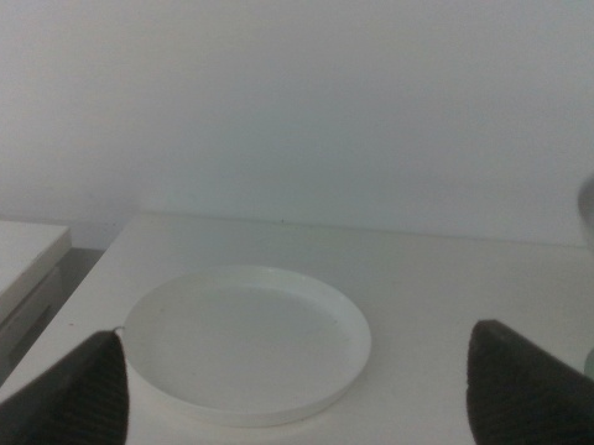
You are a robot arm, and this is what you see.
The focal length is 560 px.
**Question:** Tell me the distance from the viewpoint to pixel column 22, row 141.
**Answer:** It's 62.5 cm away.

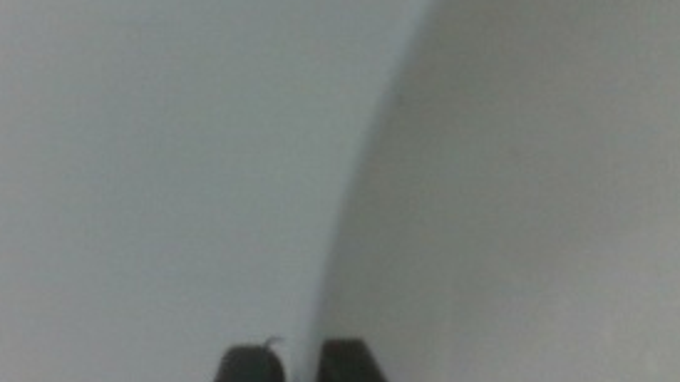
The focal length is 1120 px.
**Question:** Tell me the distance from the viewpoint to pixel column 634, row 316.
**Answer:** It's 14.3 cm away.

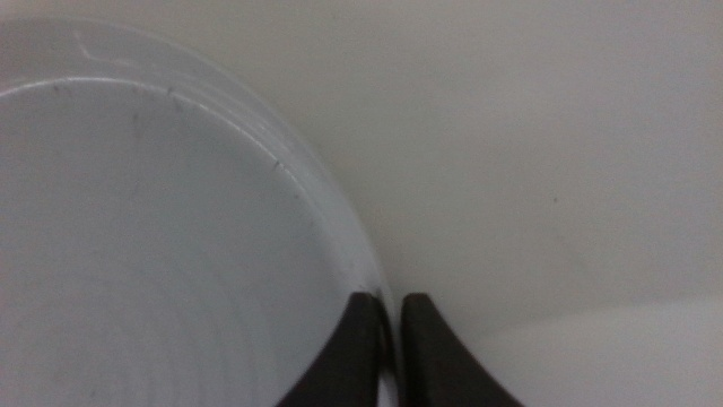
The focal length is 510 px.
**Question:** Tell me the distance from the viewpoint to pixel column 163, row 29.
**Answer:** It's 13.5 cm away.

